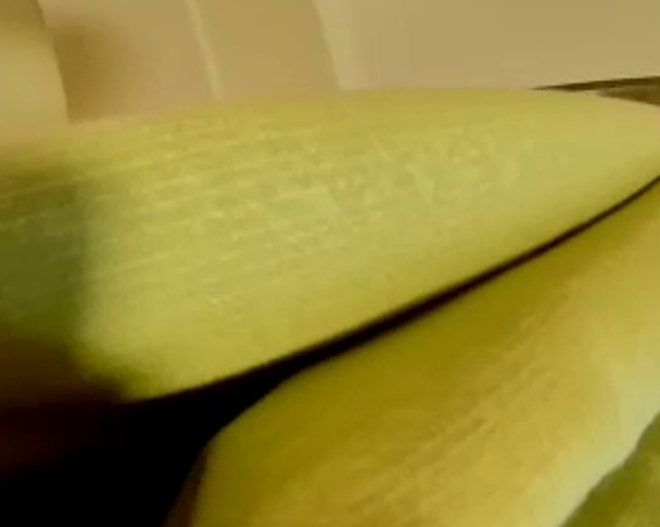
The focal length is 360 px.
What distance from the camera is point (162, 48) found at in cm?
88.9

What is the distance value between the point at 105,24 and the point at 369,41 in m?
0.932

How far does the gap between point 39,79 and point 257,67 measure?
0.870m

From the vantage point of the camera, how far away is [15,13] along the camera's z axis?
12.92 inches

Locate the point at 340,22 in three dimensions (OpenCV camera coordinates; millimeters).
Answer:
(96, -934, 1300)

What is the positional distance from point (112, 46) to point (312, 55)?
779 millimetres

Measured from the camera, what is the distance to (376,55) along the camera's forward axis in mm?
1283

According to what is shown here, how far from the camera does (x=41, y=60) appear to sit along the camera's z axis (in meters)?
0.380

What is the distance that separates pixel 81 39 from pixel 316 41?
90.9cm

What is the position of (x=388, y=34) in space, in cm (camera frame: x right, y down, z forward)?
(25.2, -80.4, 121.3)

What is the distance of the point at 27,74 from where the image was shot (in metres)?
0.370

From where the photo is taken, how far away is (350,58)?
1.358 m

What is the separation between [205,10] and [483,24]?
2.822ft

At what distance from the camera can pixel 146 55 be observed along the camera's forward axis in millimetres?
855

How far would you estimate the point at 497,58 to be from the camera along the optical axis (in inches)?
40.55

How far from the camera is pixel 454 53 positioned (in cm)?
110.6

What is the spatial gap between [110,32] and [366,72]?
0.939m

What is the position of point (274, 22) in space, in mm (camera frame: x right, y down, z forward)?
(-149, -883, 1176)
